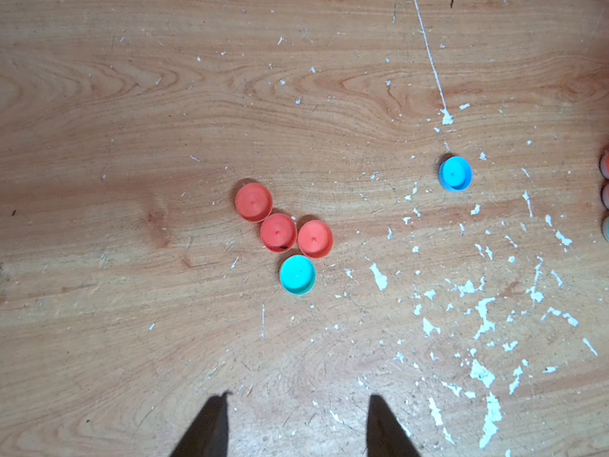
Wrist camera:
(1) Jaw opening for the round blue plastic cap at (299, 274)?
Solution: 2.7cm.
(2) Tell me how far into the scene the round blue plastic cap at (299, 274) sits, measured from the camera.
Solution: 24.6cm.
